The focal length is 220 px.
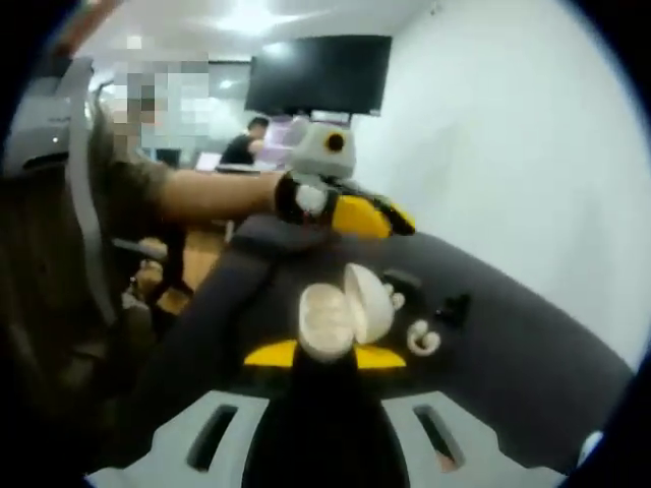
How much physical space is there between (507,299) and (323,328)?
1.228ft

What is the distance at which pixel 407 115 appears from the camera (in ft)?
3.535

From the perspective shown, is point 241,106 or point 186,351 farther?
point 241,106

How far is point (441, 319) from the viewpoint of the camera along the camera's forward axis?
0.191 m

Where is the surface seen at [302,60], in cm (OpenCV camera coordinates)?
(-9.4, -74.7, 62.9)

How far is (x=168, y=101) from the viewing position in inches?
72.69

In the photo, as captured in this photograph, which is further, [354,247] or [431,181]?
[431,181]

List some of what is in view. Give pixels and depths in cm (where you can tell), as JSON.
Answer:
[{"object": "opened white charging case", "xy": [341, 311], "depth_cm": 11.9}, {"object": "black bench", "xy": [528, 345]}, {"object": "white earphone", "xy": [422, 339], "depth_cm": 14.5}, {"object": "dark wall screen", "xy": [318, 75], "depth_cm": 63.1}]

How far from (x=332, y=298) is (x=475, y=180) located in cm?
77.5

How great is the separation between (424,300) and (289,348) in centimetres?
19.0

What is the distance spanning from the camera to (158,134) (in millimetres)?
1948

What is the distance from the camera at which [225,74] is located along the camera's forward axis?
6.571 ft

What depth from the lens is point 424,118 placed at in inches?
35.91

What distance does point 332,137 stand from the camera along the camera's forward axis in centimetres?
22.9

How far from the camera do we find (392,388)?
63 millimetres

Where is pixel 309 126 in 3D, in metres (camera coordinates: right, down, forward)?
(-0.019, -0.142, 0.230)

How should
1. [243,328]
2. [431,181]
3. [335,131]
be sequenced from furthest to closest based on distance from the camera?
[431,181]
[335,131]
[243,328]

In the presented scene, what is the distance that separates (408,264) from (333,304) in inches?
10.71
